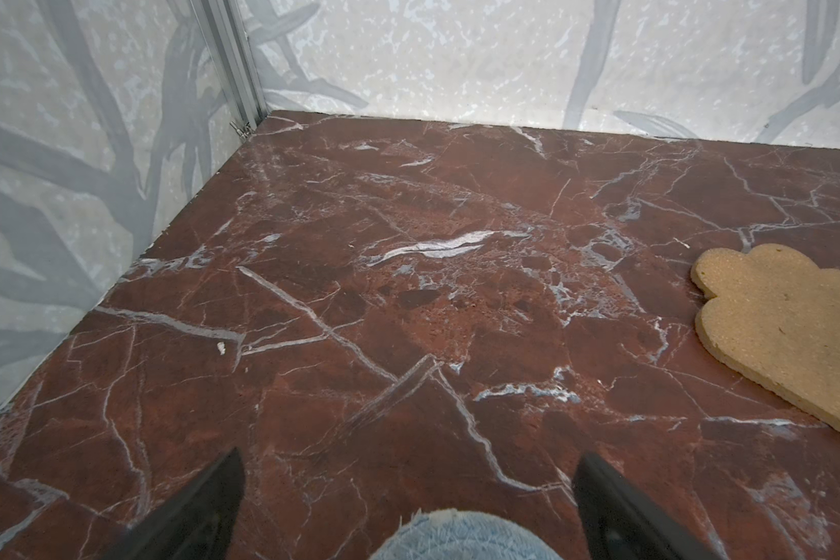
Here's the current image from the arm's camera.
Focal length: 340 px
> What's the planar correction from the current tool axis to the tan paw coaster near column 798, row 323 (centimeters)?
23.1 to the right; 2.5 down
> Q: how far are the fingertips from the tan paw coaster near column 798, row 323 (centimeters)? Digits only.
25.5
